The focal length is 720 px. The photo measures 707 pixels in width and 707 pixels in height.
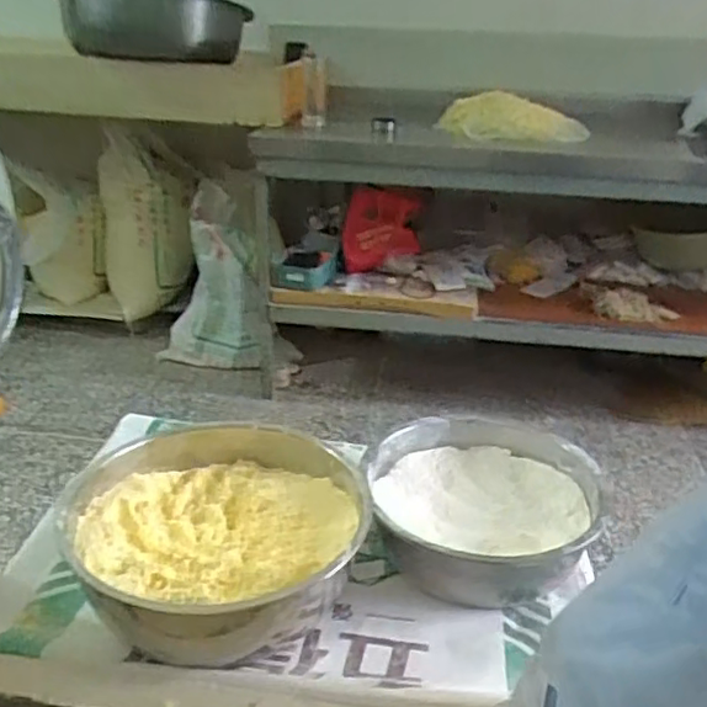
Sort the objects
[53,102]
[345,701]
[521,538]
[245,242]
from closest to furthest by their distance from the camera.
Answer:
1. [345,701]
2. [521,538]
3. [53,102]
4. [245,242]

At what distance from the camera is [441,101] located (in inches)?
93.24

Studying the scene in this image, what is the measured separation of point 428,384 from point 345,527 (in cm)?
153.0

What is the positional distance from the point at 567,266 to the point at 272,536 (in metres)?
1.800

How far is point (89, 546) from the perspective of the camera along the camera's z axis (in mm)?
591

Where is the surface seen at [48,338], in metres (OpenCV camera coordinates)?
(-0.982, -0.050, 2.322)

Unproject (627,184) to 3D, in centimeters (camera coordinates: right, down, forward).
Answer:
(59.8, -37.0, 157.3)

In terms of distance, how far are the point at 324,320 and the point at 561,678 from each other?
1.707 m

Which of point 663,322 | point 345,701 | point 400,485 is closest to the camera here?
point 345,701

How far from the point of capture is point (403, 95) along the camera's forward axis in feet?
7.629

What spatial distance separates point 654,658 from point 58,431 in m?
1.789

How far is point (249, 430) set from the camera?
2.392 feet

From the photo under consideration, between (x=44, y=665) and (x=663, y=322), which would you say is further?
(x=663, y=322)

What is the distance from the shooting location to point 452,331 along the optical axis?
198.5cm

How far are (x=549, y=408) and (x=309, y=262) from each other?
2.691ft

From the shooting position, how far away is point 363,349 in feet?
7.465

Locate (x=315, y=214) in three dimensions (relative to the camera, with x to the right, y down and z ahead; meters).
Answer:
(-0.121, -0.447, 2.327)

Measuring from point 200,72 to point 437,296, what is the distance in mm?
855

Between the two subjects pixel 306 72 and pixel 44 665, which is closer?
pixel 44 665

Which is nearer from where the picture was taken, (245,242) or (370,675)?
(370,675)

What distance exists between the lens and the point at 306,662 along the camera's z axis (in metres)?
0.574

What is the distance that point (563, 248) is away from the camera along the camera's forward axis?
7.401ft

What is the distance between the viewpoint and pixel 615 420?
6.820 feet
